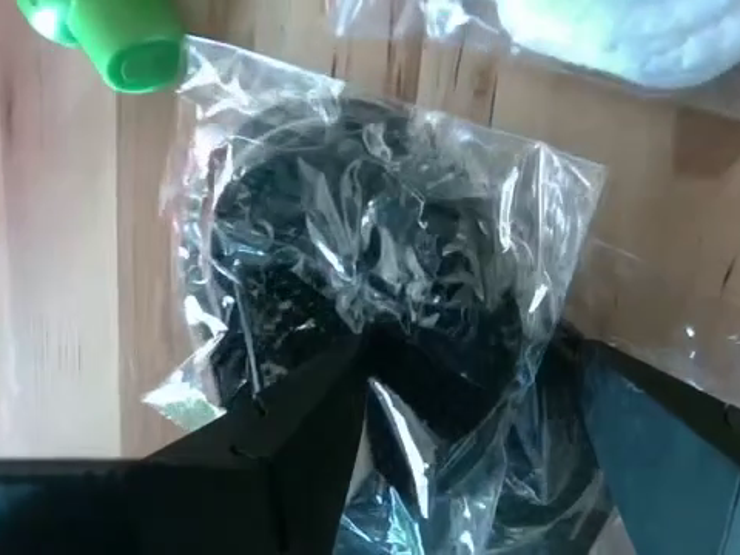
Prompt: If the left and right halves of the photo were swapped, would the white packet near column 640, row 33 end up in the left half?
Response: yes

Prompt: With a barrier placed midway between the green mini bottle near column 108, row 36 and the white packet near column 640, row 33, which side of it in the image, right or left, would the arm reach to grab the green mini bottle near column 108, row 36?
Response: left

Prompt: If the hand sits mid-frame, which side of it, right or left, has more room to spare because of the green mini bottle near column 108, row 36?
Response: right

